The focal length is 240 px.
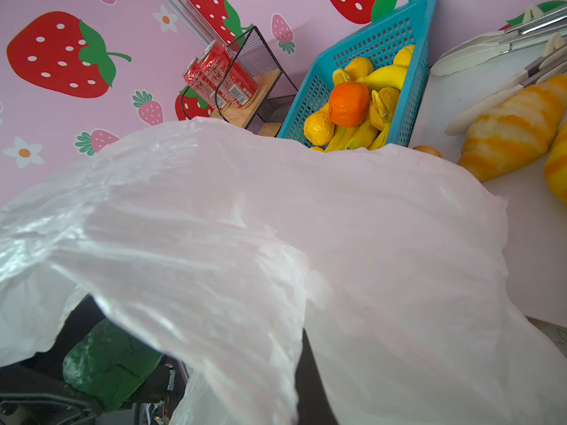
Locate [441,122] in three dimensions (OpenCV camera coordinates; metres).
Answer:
(0.249, -0.133, 0.360)

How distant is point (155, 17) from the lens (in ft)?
2.167

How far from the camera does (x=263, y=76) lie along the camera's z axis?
525mm

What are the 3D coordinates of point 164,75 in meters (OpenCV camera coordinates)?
(-0.341, -0.371, 0.697)

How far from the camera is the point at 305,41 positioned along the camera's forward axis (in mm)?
578

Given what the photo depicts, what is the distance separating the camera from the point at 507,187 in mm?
267

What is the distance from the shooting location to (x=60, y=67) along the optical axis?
577 millimetres

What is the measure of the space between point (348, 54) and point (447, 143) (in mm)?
295

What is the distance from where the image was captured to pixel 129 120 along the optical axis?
0.668 metres

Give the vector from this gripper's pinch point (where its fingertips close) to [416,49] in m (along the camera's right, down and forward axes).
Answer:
(0.186, -0.266, 0.229)

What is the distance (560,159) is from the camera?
0.219 metres

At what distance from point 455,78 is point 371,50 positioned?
0.561 feet

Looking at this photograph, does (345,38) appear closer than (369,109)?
No

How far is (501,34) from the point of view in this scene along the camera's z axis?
32.7 centimetres

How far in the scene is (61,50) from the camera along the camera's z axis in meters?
0.573

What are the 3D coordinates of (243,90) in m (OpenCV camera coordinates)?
(-0.080, -0.233, 0.482)

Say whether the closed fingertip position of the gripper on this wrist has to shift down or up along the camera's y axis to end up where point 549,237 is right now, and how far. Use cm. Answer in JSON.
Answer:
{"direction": "up", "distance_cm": 2.5}

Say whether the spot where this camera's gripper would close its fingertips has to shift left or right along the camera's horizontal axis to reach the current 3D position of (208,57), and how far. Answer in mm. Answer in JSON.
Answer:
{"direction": "left", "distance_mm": 143}

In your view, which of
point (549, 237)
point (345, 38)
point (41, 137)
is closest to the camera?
point (549, 237)

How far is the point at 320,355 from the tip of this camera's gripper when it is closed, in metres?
0.037

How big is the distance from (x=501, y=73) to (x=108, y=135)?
845 mm

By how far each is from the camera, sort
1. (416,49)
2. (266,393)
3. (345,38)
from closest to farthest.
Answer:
1. (266,393)
2. (416,49)
3. (345,38)

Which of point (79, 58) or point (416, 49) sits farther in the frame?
point (79, 58)

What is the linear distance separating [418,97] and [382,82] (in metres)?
0.070

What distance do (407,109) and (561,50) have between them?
17.2 centimetres

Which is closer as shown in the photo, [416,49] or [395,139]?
[395,139]

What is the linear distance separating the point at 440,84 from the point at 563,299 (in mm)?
339
